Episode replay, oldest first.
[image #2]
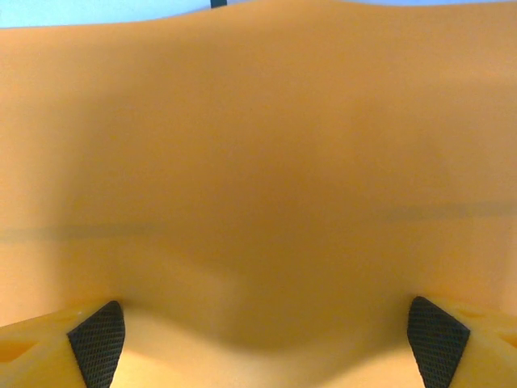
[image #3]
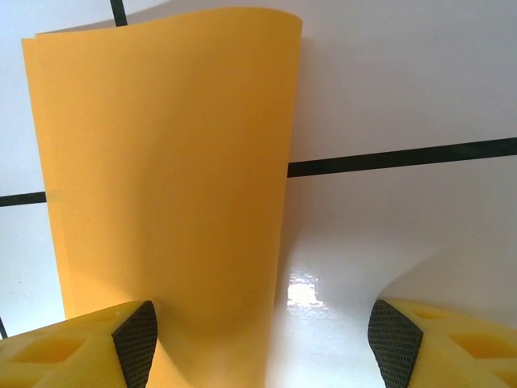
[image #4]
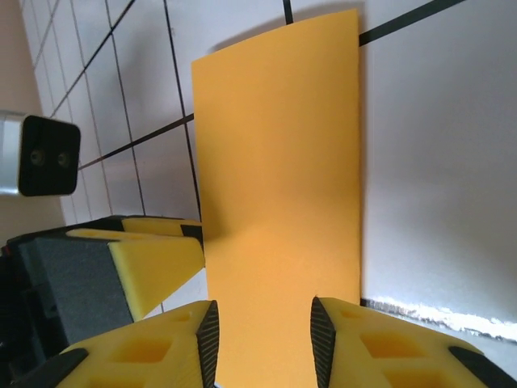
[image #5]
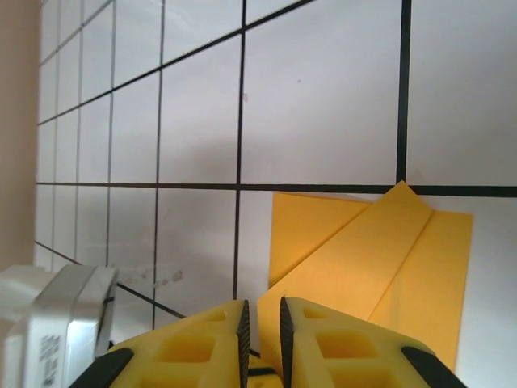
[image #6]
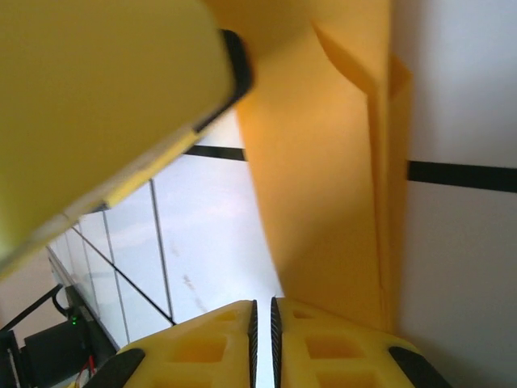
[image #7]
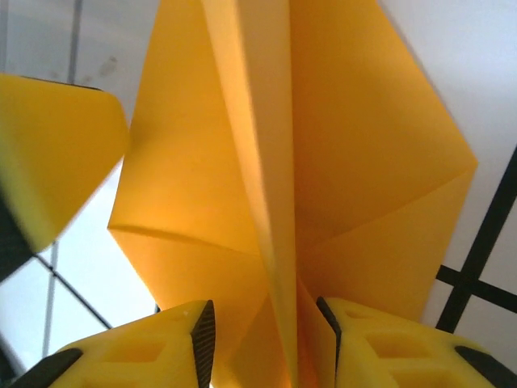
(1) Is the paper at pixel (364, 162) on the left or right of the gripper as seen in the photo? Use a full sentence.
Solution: With the gripper as reference, the paper at pixel (364, 162) sits to the right.
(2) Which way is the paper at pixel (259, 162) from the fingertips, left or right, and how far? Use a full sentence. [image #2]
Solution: To be in line with the paper at pixel (259, 162), the fingertips should slide 0.2 centimeters left.
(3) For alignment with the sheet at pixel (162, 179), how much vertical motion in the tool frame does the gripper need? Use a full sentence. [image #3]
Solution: From the hand camera's perspective, the sheet at pixel (162, 179) is offset from the gripper centerline by 3.5 centimeters up.
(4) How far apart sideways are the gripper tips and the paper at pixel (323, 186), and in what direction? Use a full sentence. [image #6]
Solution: The left/right gap between the gripper fingers and the paper at pixel (323, 186) measures 1.3 centimeters right.
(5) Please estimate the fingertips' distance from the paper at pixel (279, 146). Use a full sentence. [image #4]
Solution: The Euclidean distance from the gripper fingertips to the paper at pixel (279, 146) is 7.5 centimeters.
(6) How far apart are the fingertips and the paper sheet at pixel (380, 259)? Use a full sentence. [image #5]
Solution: Measured at the fingertips, my distance to the paper sheet at pixel (380, 259) is 6.9 centimeters.
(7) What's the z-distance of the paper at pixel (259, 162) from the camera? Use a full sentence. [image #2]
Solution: Measured from the camera, the paper at pixel (259, 162) is 8.3 centimeters away.
